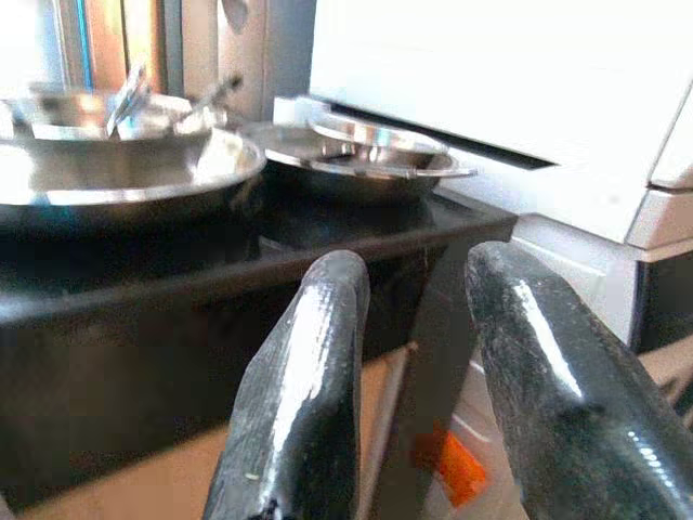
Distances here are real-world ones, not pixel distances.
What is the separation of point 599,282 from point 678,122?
14.0 centimetres

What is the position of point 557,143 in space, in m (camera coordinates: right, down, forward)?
(0.198, -0.102, 0.402)

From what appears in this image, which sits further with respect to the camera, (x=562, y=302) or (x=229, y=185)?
(x=229, y=185)

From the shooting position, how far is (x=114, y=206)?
202mm

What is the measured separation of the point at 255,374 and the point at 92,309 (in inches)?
5.82

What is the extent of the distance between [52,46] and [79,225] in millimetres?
332

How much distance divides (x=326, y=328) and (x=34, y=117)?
301 mm

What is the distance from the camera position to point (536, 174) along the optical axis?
0.41 meters

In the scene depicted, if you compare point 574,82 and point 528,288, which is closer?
point 528,288

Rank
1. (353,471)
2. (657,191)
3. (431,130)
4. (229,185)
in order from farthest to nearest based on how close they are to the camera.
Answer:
(431,130), (657,191), (229,185), (353,471)

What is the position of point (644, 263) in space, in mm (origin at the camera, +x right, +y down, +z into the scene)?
(254, 10, 363)

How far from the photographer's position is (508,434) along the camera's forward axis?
0.07 metres

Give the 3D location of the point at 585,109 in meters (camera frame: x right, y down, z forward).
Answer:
(0.213, -0.126, 0.380)

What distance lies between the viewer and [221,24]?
24.65 inches

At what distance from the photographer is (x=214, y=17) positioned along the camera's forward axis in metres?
0.57

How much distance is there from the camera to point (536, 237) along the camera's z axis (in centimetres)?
41.5

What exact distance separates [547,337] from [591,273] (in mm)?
374

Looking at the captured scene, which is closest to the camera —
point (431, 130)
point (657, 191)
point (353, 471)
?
point (353, 471)

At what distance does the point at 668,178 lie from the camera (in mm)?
348

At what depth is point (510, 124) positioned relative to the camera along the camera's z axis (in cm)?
42.9

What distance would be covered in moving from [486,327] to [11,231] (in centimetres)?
22.0

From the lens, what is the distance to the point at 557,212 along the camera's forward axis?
39.8 cm

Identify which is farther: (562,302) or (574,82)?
(574,82)
